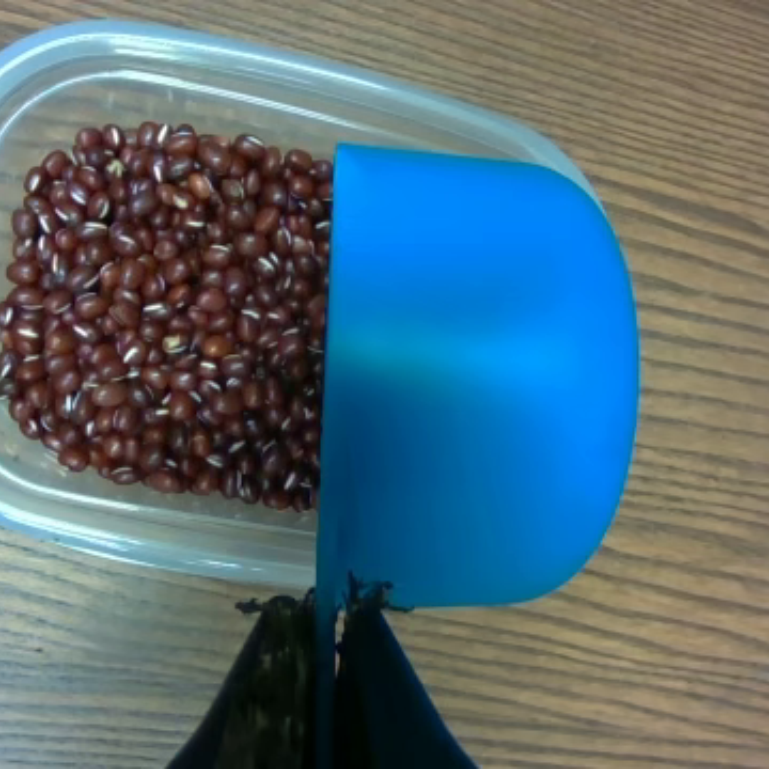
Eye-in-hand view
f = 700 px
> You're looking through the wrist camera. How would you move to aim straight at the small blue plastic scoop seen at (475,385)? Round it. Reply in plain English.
To point right at the small blue plastic scoop seen at (475,385), I need to shift 2 cm to the right and 2 cm up.
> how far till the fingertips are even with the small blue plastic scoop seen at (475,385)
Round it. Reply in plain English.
The forward offset of the small blue plastic scoop seen at (475,385) from the gripper's fingertips along the approach axis is 4 cm.
